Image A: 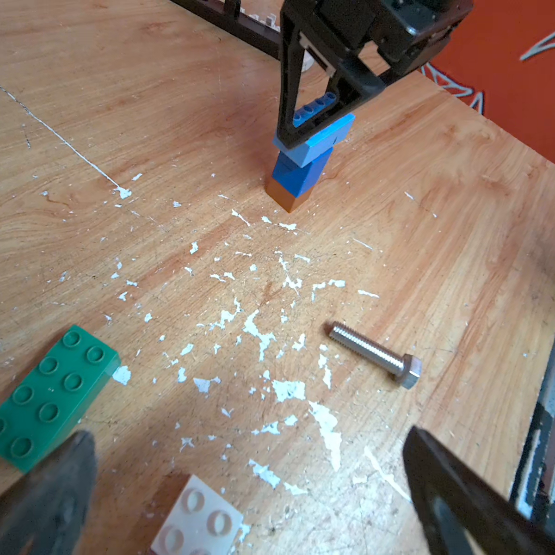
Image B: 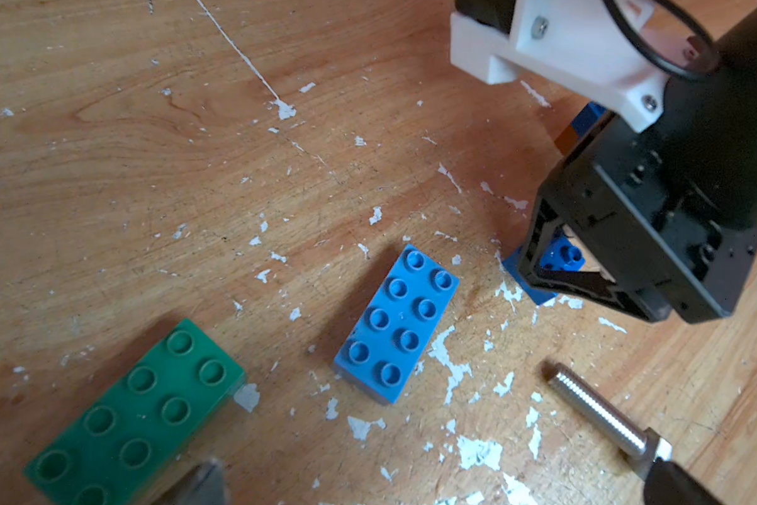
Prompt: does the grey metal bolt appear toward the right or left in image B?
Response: Right.

